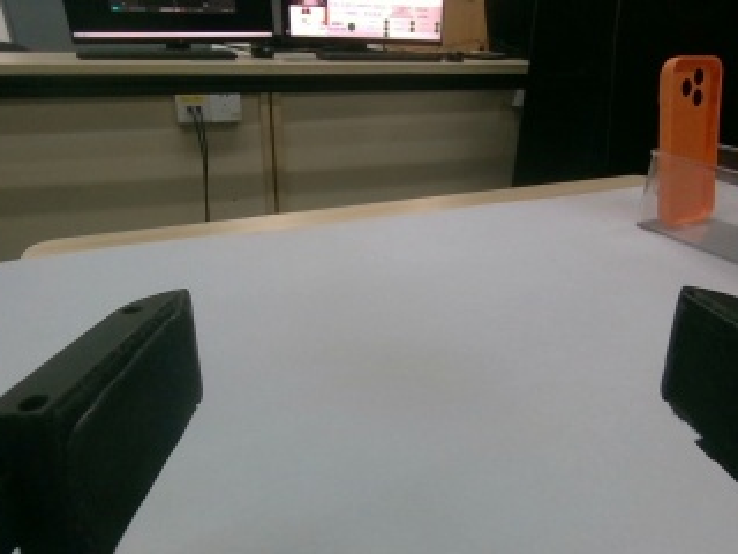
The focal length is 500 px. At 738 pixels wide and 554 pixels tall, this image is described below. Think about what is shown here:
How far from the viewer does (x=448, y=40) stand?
78.48 inches

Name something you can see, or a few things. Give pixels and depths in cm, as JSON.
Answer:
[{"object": "phone case", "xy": [690, 139], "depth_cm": 46.4}]

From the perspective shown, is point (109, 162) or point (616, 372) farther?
point (109, 162)

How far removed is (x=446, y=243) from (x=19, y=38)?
237.7cm

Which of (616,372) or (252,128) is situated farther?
(252,128)

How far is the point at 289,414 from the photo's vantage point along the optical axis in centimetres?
24.0

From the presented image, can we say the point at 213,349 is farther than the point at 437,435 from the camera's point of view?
Yes

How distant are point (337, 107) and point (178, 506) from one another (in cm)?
148.3

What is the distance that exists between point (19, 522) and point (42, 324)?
11.49 inches

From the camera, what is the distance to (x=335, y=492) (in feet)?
0.656

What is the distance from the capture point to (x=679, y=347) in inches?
3.55

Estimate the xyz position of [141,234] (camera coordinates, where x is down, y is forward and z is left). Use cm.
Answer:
(-4.2, 49.4, 22.2)

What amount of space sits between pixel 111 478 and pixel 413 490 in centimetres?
15.5

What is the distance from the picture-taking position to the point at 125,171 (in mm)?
1350

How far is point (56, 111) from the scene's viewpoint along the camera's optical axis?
1.233 meters

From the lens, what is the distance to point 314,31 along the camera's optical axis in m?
1.719

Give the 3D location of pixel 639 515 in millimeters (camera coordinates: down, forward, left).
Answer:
(93, 190, -105)

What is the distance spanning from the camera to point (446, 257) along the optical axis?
16.06 inches
